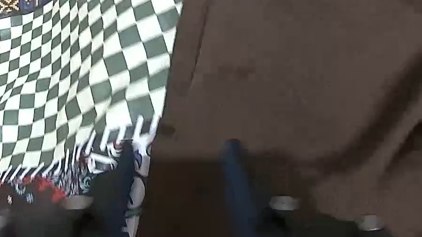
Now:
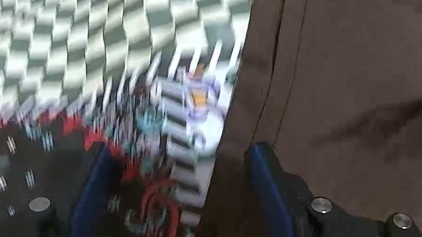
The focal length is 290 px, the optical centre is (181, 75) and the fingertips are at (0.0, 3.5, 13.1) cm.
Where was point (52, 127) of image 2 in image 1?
[32, 186]
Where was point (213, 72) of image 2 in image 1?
[135, 145]
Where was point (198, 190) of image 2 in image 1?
out of view
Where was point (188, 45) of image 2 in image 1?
[116, 123]
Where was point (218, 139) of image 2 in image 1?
[141, 200]
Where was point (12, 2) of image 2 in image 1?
[4, 74]
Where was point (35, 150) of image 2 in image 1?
[22, 203]
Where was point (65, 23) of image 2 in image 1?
[42, 93]
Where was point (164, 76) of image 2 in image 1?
[96, 151]
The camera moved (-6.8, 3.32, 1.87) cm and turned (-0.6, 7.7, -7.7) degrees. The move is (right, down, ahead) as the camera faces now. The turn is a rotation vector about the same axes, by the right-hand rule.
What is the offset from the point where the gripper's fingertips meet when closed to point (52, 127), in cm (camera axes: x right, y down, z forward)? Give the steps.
Same point in image 1: (32, 186)
Lens distortion: too large to triangulate
Estimated depth ≈ 13.6 cm
Right of the camera ≈ -6.6 cm
Down from the camera ≈ 2.6 cm
Offset = (right, down, depth) - fingertips = (-6.6, 2.6, 13.6) - (0.0, 3.5, 13.1) = (-6.6, -0.9, 0.5) cm
Between the fingers? no
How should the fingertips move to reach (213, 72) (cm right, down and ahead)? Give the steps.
Same point in image 1: (135, 145)
Lens distortion: small
With the camera's turn undone = (135, 145) rotated by (0.6, -7.7, 7.7) degrees = (85, 134)
Disparity in x = 85 - 213 = -128 px
Pixels from centre = 85 - 181 = -96 px
Depth = (focal length * move right - pixels from centre * move ahead) / disparity = (290 * (-6.8) - (-96) * 1.87) / (-128) = (-1972 - (-179.52)) / (-128) = -1792.48 / (-128) = 14.0 cm
Right of the camera = (x - centre x) * depth / focal length = (213 - 181) * 14.0 / 290 = 1.5 cm
Down from the camera = (y - centre y) * depth / focal length = (72 - 75) * 14.0 / 290 = -0.1 cm
Offset = (right, down, depth) - fingertips = (1.5, -0.1, 14.0) - (0.0, 3.5, 13.1) = (1.5, -3.6, 0.9) cm
Between the fingers? no
